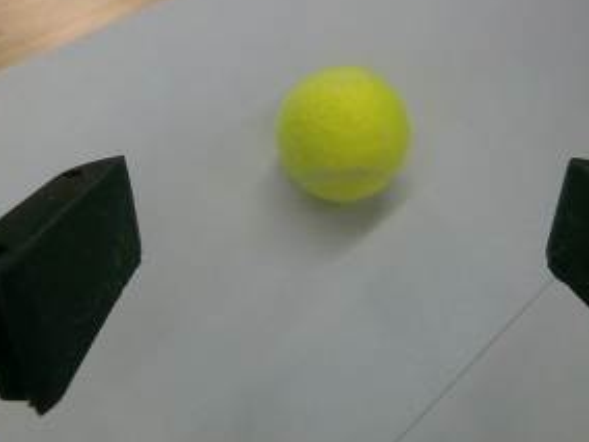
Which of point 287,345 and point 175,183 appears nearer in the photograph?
point 287,345

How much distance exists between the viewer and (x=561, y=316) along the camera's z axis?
222 mm

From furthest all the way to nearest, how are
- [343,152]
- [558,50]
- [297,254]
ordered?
1. [558,50]
2. [297,254]
3. [343,152]

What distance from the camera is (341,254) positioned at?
230 mm

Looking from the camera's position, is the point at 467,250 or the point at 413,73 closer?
the point at 467,250

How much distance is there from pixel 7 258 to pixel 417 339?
0.19 metres

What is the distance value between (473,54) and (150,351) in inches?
10.79

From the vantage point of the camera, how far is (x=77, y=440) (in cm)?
18.6

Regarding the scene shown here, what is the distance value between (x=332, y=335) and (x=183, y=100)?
0.530 ft

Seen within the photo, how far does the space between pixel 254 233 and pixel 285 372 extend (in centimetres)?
7.1

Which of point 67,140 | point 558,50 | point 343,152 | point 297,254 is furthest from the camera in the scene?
point 558,50

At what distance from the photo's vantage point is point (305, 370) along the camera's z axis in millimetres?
204

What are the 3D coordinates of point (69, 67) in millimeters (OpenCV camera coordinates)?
(-136, -93, 278)

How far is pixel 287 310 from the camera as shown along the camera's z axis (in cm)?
21.6

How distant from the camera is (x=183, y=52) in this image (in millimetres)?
287

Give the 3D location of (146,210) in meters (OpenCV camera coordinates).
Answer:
(-0.076, -0.005, 0.236)

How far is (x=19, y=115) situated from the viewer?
0.852 ft

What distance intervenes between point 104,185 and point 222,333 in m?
0.14

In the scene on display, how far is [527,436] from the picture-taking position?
0.20 meters

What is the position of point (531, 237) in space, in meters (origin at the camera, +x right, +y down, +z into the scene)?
(0.131, 0.009, 0.241)

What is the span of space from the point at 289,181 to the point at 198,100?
0.08 metres

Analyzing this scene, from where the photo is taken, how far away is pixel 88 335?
3.09 inches

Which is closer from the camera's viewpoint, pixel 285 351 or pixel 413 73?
pixel 285 351
